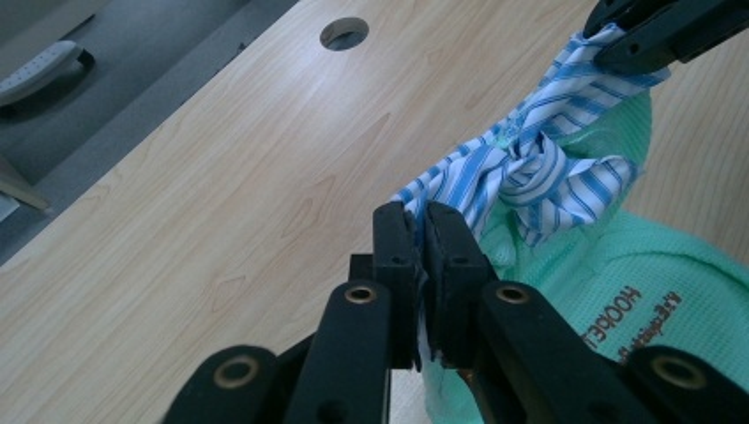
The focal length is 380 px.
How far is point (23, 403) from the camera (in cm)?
25.5
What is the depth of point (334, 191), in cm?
28.9
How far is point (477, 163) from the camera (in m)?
0.10
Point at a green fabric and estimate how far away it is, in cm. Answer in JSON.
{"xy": [643, 287], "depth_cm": 21.6}
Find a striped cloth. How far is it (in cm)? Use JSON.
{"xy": [511, 166], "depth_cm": 10.1}
